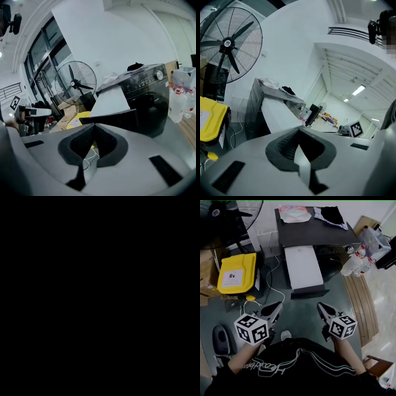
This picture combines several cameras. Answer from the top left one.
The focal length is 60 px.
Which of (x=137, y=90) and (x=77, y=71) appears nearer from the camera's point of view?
(x=137, y=90)

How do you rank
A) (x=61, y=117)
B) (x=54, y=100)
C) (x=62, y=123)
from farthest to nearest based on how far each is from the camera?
(x=61, y=117) > (x=54, y=100) > (x=62, y=123)

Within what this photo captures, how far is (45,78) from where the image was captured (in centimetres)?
184.9

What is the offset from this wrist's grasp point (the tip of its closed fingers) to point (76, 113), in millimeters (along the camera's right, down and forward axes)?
(-477, 323, 1159)

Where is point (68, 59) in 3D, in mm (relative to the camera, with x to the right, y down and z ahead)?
(-893, -1202, 1445)

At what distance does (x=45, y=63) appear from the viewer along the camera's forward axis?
1.584m

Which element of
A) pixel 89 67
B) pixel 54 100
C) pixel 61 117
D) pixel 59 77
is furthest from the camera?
pixel 61 117

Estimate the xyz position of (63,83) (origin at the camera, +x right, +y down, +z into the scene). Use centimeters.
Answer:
(-118.4, -49.8, 172.6)

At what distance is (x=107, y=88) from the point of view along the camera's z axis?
17.45 inches

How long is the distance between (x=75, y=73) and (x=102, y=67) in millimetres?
541

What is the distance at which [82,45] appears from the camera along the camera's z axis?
3.106 ft

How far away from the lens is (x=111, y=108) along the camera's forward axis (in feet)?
0.759

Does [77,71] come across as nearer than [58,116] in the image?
Yes

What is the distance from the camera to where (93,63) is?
1071 mm

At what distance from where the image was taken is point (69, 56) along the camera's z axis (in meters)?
1.409

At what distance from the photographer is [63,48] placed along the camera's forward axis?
1.380 m

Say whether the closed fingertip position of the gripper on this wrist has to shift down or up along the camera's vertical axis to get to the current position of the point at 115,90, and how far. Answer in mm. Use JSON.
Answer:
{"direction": "up", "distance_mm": 97}

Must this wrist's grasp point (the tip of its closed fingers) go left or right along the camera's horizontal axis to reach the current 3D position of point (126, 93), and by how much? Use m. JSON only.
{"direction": "right", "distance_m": 0.218}

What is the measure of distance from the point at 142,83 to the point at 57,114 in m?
3.294

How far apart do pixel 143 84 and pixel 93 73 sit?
2.512 feet

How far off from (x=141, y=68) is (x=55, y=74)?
2.300 metres

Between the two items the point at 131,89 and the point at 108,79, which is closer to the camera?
the point at 131,89

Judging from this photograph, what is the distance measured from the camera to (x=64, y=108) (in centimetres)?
148.8

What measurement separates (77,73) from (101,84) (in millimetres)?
529

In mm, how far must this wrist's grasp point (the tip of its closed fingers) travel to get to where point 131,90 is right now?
377

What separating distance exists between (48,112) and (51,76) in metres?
2.487

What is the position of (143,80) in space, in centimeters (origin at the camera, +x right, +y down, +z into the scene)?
(31.3, -11.8, 33.0)
